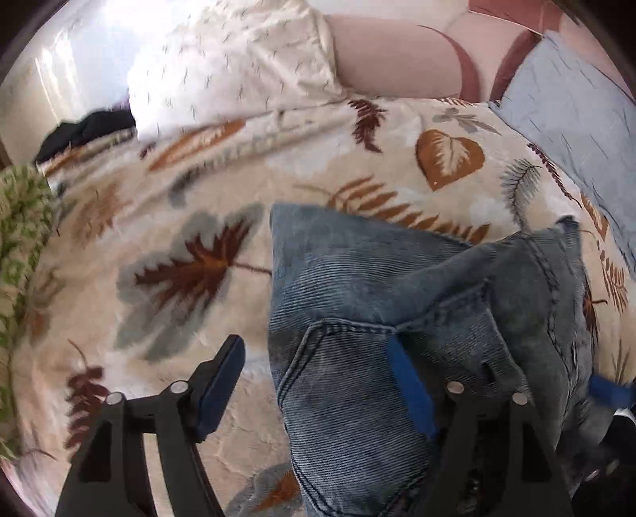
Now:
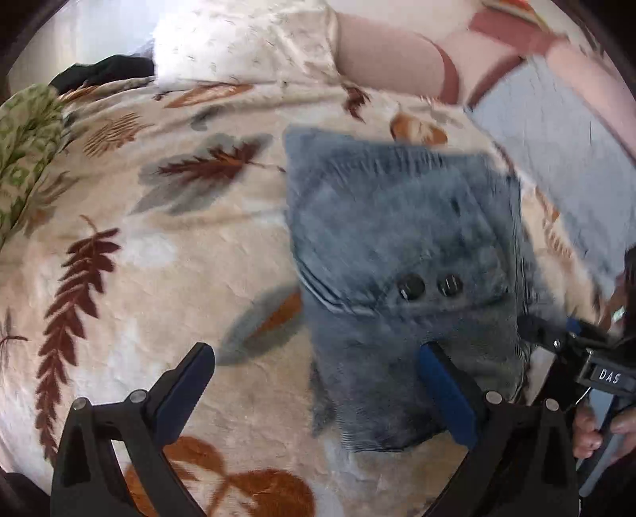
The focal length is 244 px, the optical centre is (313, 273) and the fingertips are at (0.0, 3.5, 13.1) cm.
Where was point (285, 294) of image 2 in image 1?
[283, 471]
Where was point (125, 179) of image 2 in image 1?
[106, 290]
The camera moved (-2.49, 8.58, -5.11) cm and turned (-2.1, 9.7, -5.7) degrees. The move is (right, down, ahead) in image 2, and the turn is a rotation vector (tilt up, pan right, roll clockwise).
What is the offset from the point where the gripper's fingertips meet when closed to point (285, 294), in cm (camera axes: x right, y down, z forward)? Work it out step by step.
Same point in image 1: (283, 471)
Lens distortion: too large to triangulate
Depth ≈ 14.6 cm
Right of the camera = (x - centre x) × depth / focal length = (285 - 313) × 14.6 / 244 = -1.7 cm
Down from the camera = (y - centre y) × depth / focal length = (294 - 273) × 14.6 / 244 = 1.3 cm
Offset = (right, down, depth) - fingertips = (-1.7, 1.3, 14.6) - (0.0, 3.5, 13.1) = (-1.7, -2.2, 1.5) cm
If I closed now, would that point be between the fingertips? no
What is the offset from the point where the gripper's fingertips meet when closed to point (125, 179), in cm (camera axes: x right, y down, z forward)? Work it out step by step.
Same point in image 1: (106, 290)
Lens distortion: too large to triangulate
Depth ≈ 17.8 cm
Right of the camera ≈ -18.9 cm
Down from the camera ≈ -9.4 cm
Offset = (right, down, depth) - fingertips = (-18.9, -9.4, 17.8) - (0.0, 3.5, 13.1) = (-18.9, -12.9, 4.7) cm
If I closed now, would that point be between the fingertips? no
